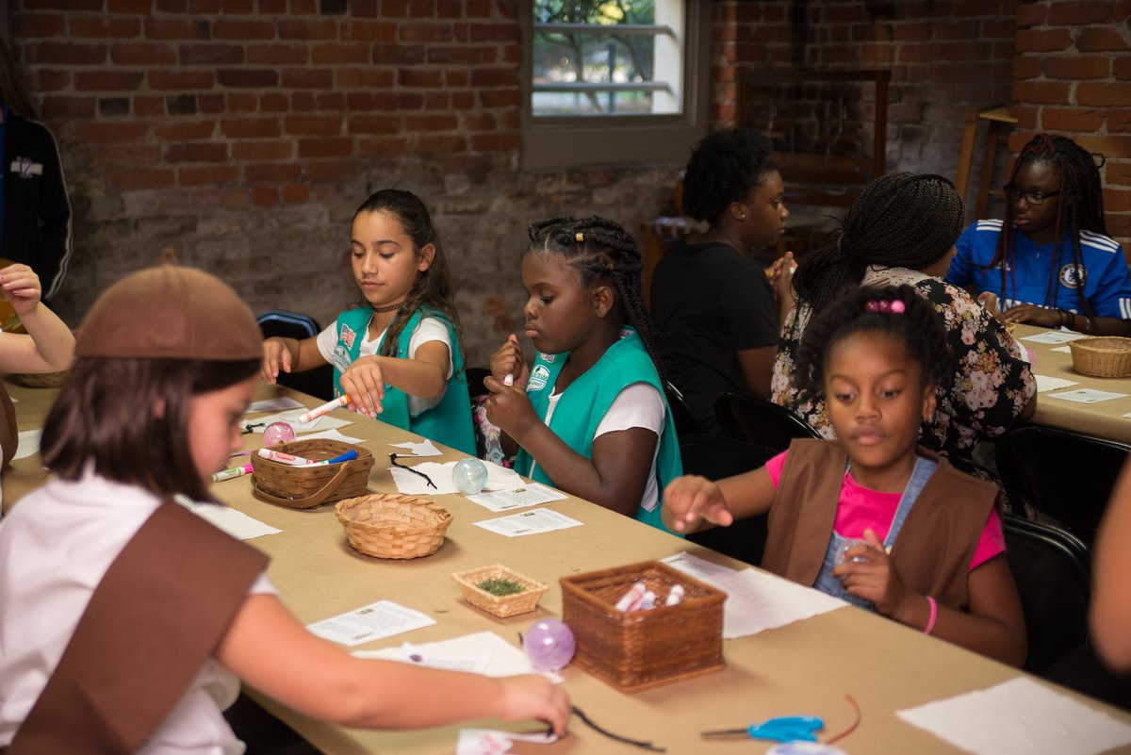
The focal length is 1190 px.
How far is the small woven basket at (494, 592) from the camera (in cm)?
185.4
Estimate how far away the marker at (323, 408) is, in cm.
255.3
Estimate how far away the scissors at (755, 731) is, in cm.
148.0
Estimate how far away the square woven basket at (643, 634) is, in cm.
164.7
